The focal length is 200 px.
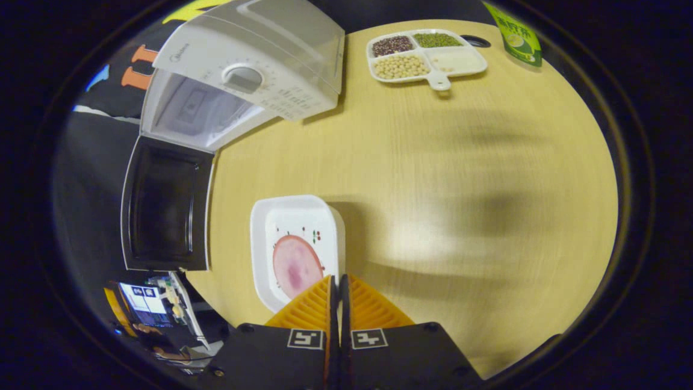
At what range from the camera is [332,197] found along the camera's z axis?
22.5 centimetres

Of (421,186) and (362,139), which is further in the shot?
(362,139)

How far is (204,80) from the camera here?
121 mm

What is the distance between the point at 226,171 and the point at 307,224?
0.331 meters

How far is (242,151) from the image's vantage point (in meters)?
0.362

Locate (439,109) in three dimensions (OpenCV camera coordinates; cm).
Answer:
(10.3, -10.6, 17.4)

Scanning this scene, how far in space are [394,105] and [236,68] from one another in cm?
17.8

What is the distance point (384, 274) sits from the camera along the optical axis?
0.579 feet

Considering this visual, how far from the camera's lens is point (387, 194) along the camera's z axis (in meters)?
0.191

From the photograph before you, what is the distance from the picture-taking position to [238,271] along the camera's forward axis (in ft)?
1.041

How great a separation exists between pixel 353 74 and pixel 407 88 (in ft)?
0.328

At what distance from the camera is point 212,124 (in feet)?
1.308

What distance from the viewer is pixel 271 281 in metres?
0.212

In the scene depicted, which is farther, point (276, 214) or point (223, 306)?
point (223, 306)

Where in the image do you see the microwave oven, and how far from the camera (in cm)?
[248, 71], 12.8 cm

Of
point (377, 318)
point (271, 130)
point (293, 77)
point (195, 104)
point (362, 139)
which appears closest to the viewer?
point (377, 318)

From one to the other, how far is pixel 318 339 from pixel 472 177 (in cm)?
17.9

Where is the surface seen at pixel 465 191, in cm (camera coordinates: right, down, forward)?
(10.9, -0.5, 15.2)

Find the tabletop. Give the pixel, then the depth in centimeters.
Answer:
(459,179), 15.7 centimeters

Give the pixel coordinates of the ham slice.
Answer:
(295, 266)
